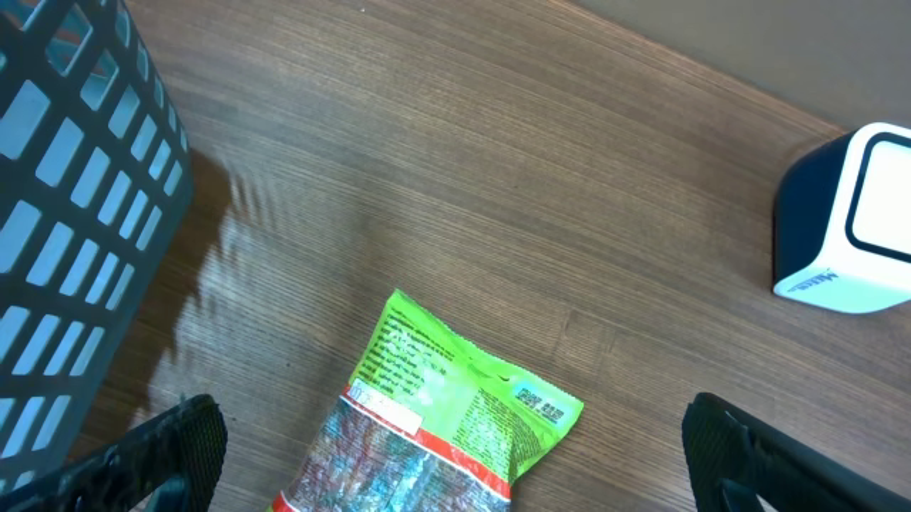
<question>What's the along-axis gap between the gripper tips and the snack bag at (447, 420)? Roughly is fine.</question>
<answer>Something like 5 in.</answer>
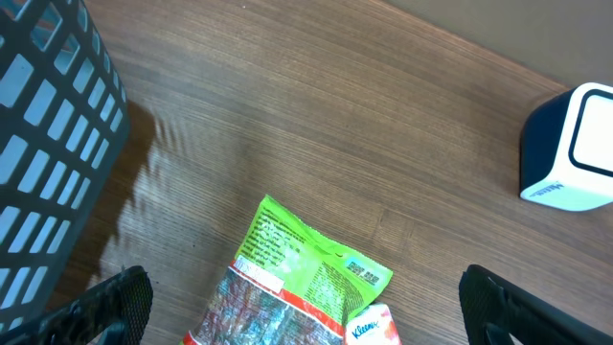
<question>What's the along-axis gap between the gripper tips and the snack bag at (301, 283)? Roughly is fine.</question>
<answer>Something like 5 in.</answer>
